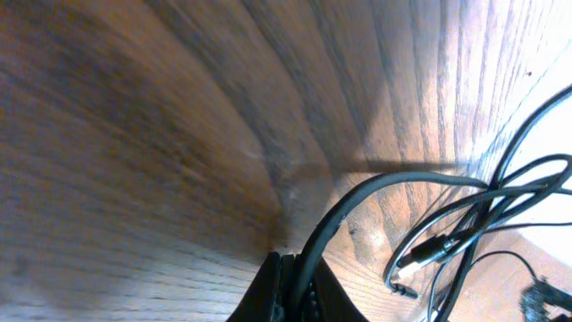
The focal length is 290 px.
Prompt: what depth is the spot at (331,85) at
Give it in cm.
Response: 6.5 cm

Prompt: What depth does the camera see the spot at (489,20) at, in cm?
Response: 8.7 cm

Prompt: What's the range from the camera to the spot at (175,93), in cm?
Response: 4.6 cm

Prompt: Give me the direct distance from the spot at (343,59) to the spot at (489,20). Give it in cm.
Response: 5.8 cm

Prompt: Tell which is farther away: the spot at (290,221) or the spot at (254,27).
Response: The spot at (290,221)

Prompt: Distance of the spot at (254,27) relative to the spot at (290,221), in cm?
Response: 5.7 cm

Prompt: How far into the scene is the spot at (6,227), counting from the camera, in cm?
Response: 4.3 cm

